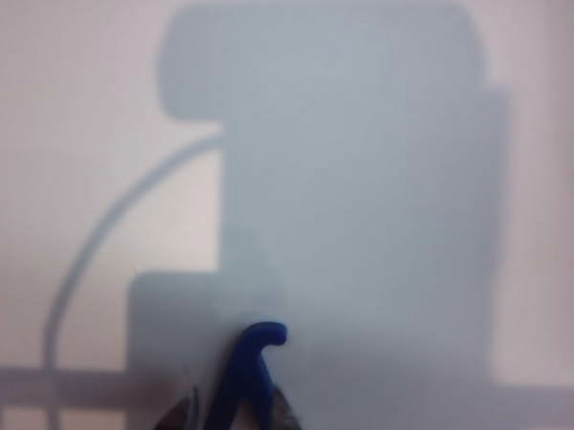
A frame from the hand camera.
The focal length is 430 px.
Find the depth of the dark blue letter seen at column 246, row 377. 0.121 m.
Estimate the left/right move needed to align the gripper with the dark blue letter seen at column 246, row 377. Right: 0.001 m.
